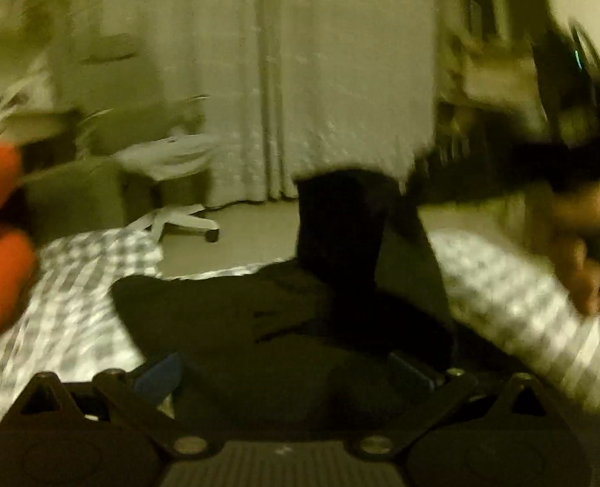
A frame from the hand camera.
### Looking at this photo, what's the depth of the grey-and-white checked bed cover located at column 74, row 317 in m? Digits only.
0.265

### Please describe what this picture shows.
A dark piece of fabric, apparently a garment, lies partly lifted on a bed with a checked cover, with a chair and pale curtains in the background and parts of a gripper at the bottom edge.

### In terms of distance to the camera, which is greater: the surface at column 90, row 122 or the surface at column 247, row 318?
surface at column 90, row 122

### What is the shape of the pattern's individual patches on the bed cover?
Small squares

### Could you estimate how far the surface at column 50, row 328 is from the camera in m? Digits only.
0.241

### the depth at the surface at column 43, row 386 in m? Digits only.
0.067

